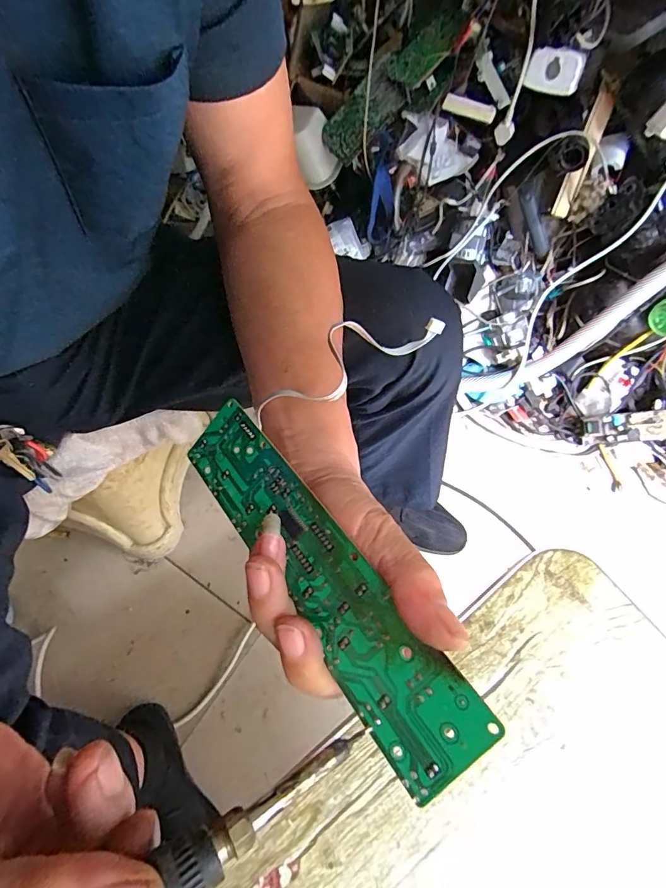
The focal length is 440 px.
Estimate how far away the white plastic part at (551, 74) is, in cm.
72.9
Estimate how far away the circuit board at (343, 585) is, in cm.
21.4
